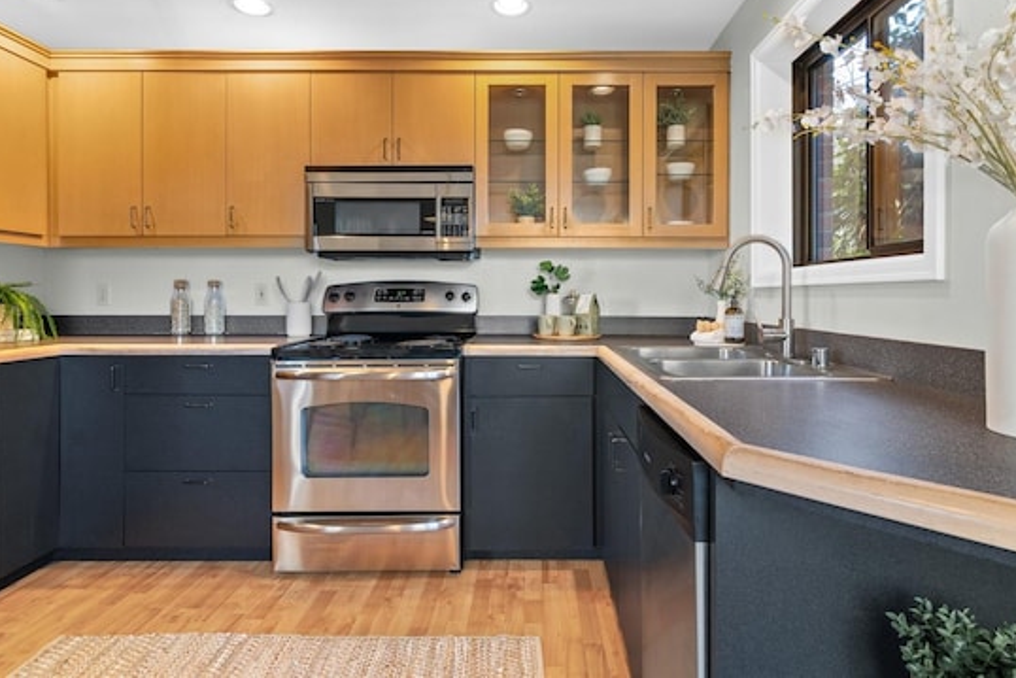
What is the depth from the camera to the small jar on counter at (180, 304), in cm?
291.2
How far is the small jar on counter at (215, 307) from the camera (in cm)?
290.8
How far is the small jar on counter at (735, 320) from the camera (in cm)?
237.1
